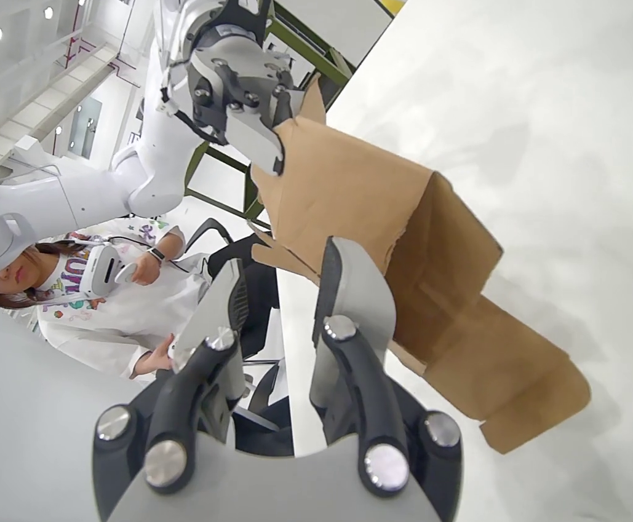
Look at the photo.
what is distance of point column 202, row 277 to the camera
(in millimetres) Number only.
878
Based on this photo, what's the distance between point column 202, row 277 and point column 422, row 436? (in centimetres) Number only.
89.4
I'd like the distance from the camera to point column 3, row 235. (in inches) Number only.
14.0
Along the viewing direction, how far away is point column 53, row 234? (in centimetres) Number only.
40.5
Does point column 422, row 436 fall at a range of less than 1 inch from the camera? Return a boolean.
False
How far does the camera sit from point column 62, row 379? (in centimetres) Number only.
33.6
